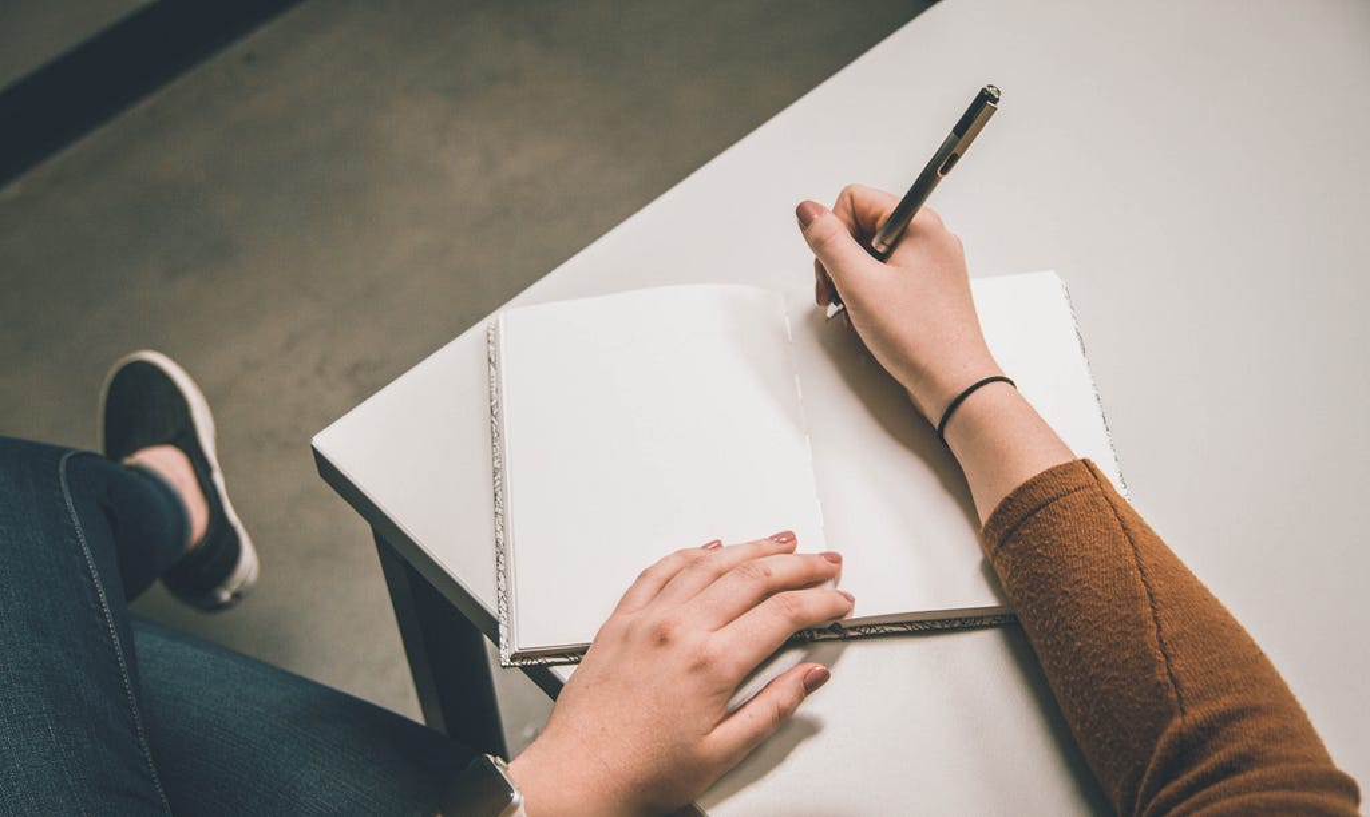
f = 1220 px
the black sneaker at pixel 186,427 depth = 107 centimeters
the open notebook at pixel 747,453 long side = 28 centimeters
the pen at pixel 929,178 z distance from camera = 56 centimeters
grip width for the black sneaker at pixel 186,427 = 9 centimeters
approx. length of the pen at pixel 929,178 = 13 centimeters
